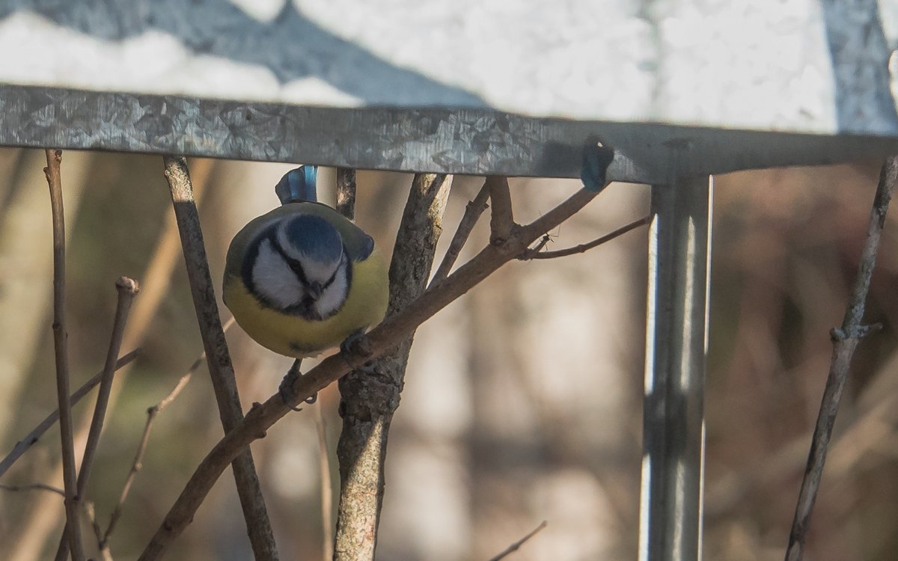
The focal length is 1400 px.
Input: Is the blue tit bird's width under 4 centimeters?
Output: no
Input: The blue tit bird is how far from the camera? Answer in a sentence.
Output: In camera coordinates, the blue tit bird has a depth of 50.6 centimeters.
